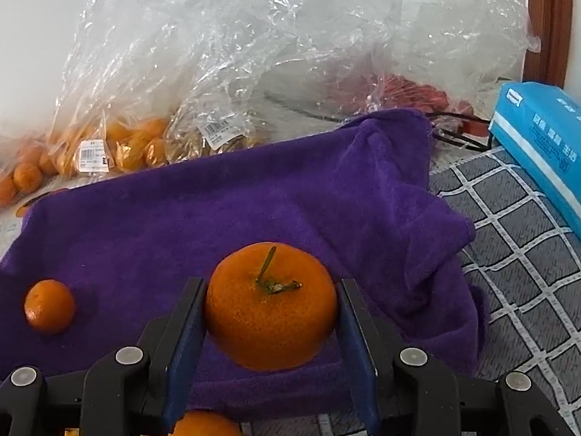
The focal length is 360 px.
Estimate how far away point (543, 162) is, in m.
0.231
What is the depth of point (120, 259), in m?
0.277
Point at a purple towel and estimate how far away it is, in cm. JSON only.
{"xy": [205, 207], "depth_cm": 30.8}
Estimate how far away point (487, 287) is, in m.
0.191
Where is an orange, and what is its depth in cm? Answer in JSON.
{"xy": [270, 314], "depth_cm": 9.8}
